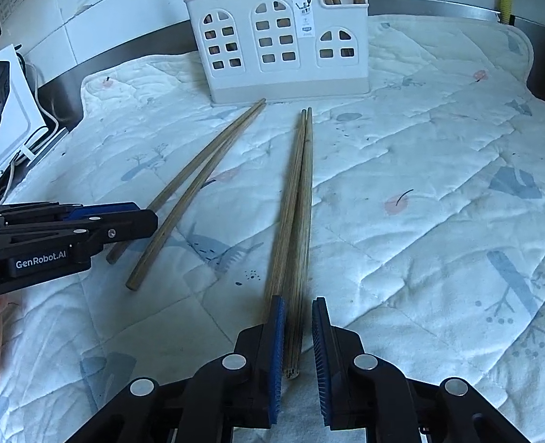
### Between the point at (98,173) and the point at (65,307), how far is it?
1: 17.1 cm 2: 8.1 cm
1

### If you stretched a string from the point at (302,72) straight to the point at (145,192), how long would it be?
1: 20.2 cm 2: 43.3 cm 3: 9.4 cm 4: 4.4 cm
1

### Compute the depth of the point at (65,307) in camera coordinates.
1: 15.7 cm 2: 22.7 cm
1

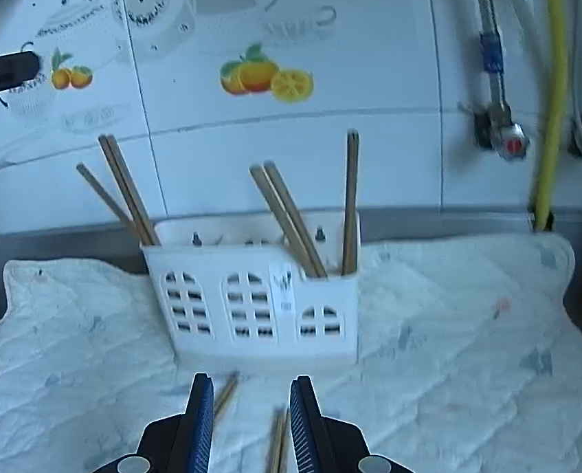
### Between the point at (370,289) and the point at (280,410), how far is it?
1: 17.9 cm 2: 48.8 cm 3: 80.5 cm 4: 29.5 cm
1

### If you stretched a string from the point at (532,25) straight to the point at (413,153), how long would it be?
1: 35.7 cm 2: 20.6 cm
2

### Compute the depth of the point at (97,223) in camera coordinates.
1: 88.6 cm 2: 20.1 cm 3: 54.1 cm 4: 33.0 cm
3

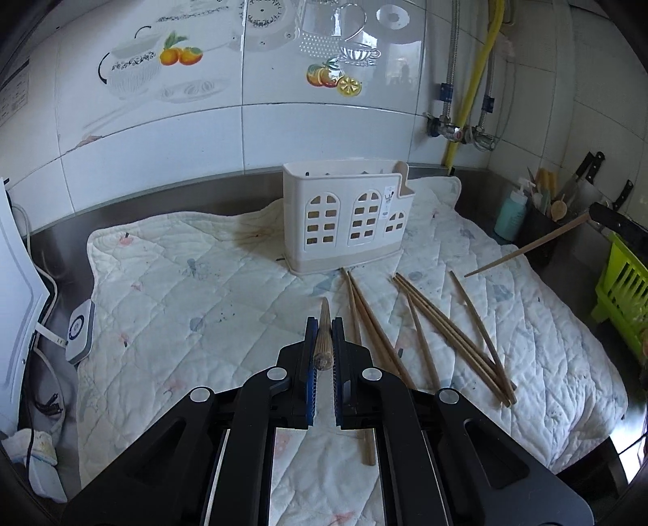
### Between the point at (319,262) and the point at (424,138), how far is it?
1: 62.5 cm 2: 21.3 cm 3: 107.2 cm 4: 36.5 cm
4

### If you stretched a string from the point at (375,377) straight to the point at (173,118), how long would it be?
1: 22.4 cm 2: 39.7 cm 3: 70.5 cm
2

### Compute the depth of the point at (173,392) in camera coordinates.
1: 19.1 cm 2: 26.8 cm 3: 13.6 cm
1

